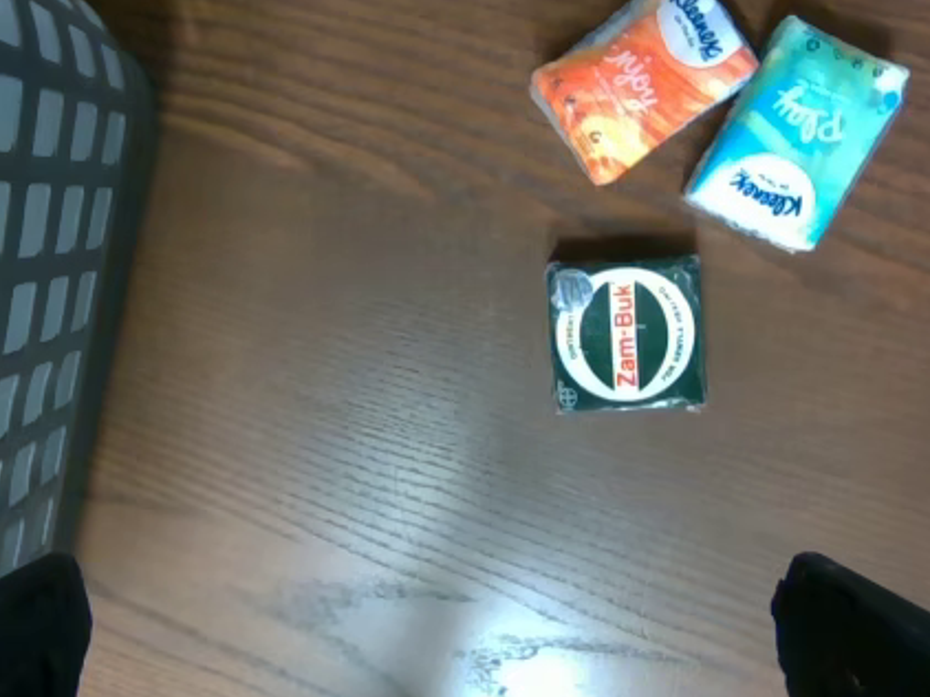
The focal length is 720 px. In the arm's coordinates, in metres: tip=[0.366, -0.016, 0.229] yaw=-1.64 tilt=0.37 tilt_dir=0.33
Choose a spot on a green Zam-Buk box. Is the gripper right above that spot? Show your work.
Green Zam-Buk box: at (626, 307)
Where the gripper would land: (501, 354)
Gap right in the picture ~ 0.052 m
Gap up in the picture ~ 0.025 m
Picture right, in the arm's axes = (cos(yaw), sin(yaw)) = (cos(-1.64), sin(-1.64)) = (-0.069, -0.998)
Picture up, in the arm's axes = (-sin(yaw), cos(yaw)) = (0.998, -0.069)
Move = gap right * picture right + gap up * picture up = 0.052 * (-0.069, -0.998) + 0.025 * (0.998, -0.069) = (0.021, -0.054) m
Goal = tip + move = (0.366, -0.016) + (0.021, -0.054) = (0.387, -0.070) m
Length of the move = sqrt(0.021**2 + (-0.054)**2) = 0.058 m
Lined up (within 0.02 m)? 0.058 >= 0.02, so no
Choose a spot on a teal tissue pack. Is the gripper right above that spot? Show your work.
Teal tissue pack: at (823, 98)
Where the gripper would land: (501, 354)
Gap right in the picture ~ 0.119 m
Gap up in the picture ~ 0.104 m
Picture right, in the arm's axes = (cos(yaw), sin(yaw)) = (cos(-1.64), sin(-1.64)) = (-0.069, -0.998)
Picture up, in the arm's axes = (-sin(yaw), cos(yaw)) = (0.998, -0.069)
Move = gap right * picture right + gap up * picture up = 0.119 * (-0.069, -0.998) + 0.104 * (0.998, -0.069) = (0.096, -0.126) m
Goal = tip + move = (0.366, -0.016) + (0.096, -0.126) = (0.462, -0.142) m
Length of the move = sqrt(0.096**2 + (-0.126)**2) = 0.158 m
Lined up (within 0.02 m)? 0.158 >= 0.02, so no
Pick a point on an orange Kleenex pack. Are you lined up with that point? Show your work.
Orange Kleenex pack: at (666, 58)
Where the gripper would land: (501, 354)
Gap right in the picture ~ 0.062 m
Gap up in the picture ~ 0.120 m
Picture right, in the arm's axes = (cos(yaw), sin(yaw)) = (cos(-1.64), sin(-1.64)) = (-0.069, -0.998)
Picture up, in the arm's axes = (-sin(yaw), cos(yaw)) = (0.998, -0.069)
Move = gap right * picture right + gap up * picture up = 0.062 * (-0.069, -0.998) + 0.120 * (0.998, -0.069) = (0.115, -0.070) m
Goal = tip + move = (0.366, -0.016) + (0.115, -0.070) = (0.481, -0.086) m
Length of the move = sqrt(0.115**2 + (-0.070)**2) = 0.135 m
Lined up (within 0.02 m)? 0.135 >= 0.02, so no
